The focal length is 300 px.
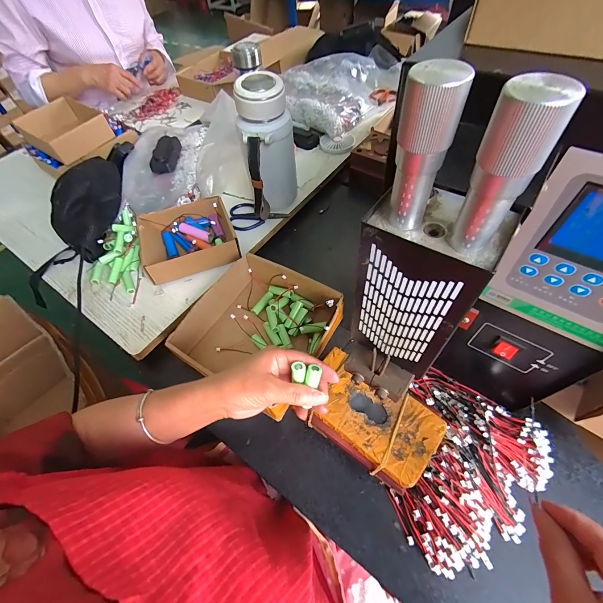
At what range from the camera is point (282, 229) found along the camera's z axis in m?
0.637

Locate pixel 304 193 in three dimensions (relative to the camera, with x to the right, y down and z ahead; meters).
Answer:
(0.007, -0.240, 0.670)

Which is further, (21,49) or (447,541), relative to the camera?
(21,49)

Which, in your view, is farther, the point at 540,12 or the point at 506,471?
the point at 506,471

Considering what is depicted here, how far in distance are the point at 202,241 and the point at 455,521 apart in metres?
0.555

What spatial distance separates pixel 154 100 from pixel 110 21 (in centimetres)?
25.9

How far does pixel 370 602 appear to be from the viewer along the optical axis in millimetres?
375

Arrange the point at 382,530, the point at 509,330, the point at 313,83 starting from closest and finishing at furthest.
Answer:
the point at 509,330, the point at 382,530, the point at 313,83

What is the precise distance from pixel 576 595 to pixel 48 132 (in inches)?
46.51

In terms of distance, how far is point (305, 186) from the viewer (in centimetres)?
67.9

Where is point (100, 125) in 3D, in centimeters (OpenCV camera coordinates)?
(-46.3, -40.4, 69.0)

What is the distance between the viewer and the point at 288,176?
0.591 meters

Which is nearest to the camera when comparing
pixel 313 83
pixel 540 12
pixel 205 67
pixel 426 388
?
pixel 540 12

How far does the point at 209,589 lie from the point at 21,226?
0.827m

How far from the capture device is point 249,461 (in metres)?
0.407

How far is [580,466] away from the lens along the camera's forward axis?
1.234ft

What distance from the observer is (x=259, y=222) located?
0.615 metres

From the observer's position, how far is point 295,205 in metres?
0.647

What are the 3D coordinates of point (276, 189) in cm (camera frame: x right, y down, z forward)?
(-5.0, -22.3, 59.7)

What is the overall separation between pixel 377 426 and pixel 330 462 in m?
0.114

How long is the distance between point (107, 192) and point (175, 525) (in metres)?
0.603

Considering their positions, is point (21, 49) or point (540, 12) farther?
point (21, 49)

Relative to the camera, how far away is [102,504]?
8.43 inches
